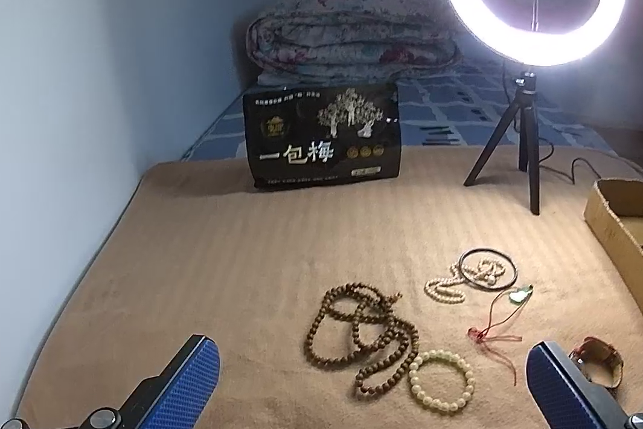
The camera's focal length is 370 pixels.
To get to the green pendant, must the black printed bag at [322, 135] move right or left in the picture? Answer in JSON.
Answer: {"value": "right"}
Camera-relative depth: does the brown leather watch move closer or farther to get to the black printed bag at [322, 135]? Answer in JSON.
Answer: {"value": "farther"}
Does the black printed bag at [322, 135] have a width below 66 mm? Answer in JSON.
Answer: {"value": false}
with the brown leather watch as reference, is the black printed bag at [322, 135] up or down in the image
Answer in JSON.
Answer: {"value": "up"}
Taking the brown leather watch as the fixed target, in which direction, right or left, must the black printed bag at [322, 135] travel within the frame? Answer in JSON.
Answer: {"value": "right"}
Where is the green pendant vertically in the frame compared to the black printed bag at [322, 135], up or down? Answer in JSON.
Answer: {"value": "down"}
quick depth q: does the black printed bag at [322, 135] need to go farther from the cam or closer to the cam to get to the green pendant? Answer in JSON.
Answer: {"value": "closer"}
